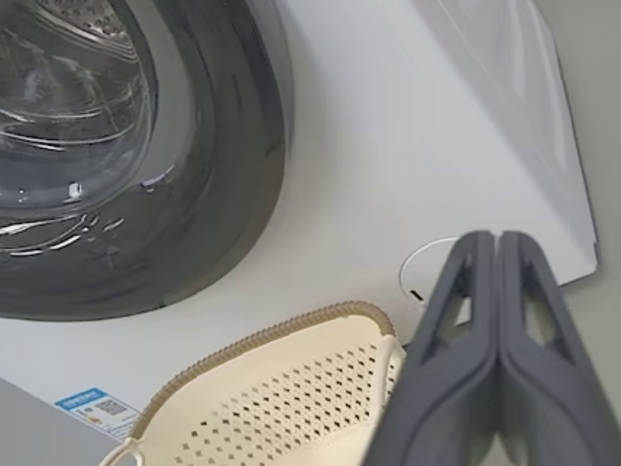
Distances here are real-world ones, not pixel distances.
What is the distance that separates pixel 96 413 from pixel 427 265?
0.428 metres

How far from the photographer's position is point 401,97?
0.480 m

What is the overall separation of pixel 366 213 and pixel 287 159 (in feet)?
0.336

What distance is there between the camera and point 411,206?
0.556 m

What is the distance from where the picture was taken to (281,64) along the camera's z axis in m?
0.444

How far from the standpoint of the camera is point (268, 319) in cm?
68.3

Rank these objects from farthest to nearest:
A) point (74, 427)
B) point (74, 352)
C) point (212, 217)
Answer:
point (74, 427), point (74, 352), point (212, 217)

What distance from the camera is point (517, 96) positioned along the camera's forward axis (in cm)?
54.6

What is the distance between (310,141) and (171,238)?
124 mm

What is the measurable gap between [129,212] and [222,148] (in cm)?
11.1

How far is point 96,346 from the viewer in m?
0.747

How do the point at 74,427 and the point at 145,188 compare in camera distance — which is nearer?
the point at 145,188

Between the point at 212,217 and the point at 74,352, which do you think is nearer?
the point at 212,217

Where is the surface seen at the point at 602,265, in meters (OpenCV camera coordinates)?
(0.254, 0.032, 0.604)

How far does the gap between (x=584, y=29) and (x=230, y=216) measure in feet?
1.849

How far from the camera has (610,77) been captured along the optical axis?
0.751 m

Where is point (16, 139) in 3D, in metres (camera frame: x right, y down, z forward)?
(-0.230, -0.078, 0.631)

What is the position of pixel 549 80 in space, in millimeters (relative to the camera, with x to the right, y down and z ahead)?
(238, -153, 686)

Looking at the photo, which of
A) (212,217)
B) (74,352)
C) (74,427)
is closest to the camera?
(212,217)

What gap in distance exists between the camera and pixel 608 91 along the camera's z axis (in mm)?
737

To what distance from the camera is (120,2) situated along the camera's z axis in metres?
0.437

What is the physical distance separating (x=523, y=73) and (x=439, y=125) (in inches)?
6.16
